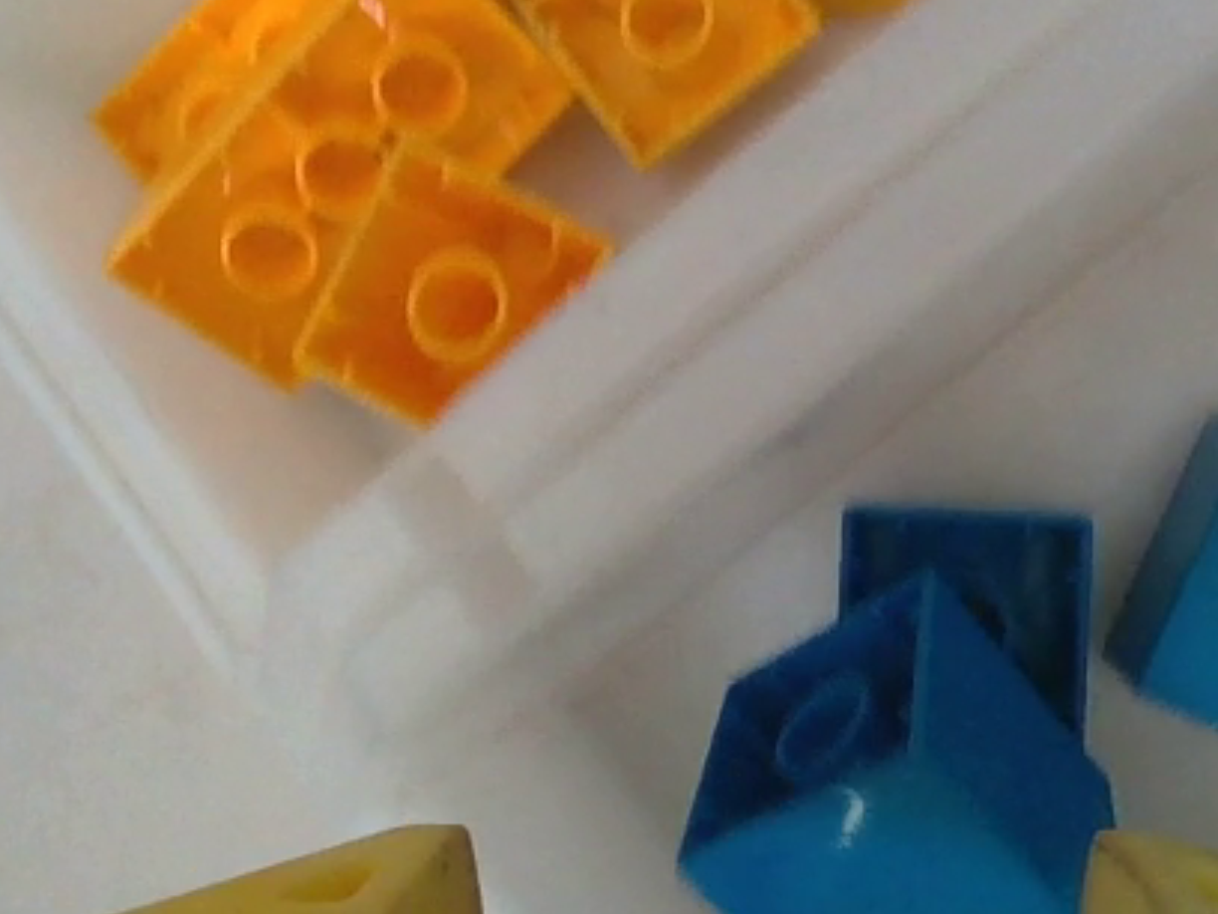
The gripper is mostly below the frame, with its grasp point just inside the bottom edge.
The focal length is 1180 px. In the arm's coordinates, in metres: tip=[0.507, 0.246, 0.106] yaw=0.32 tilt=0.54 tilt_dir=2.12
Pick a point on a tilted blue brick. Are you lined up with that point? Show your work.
Tilted blue brick: at (909, 840)
Spot straight below the gripper: (815, 808)
Error right in the picture ≈ 0.009 m
Error up in the picture ≈ -0.003 m
Picture right, in the arm's axes = (cos(yaw), sin(yaw)) = (cos(0.32), sin(0.32)) = (0.949, 0.315)
Picture up, in the arm's axes = (-sin(yaw), cos(yaw)) = (-0.315, 0.949)
Move = error right × picture right + error up × picture up = 0.009 × (0.949, 0.315) + (-0.003) × (-0.315, 0.949) = (0.009, 0.000) m
New position = tip + move = (0.507, 0.246) + (0.009, 0.000) = (0.516, 0.246) m
Length of the move = √(0.009² + 0.000²) = 0.009 m
Lined up (within 0.02 m)? 0.009 < 0.02, so yes
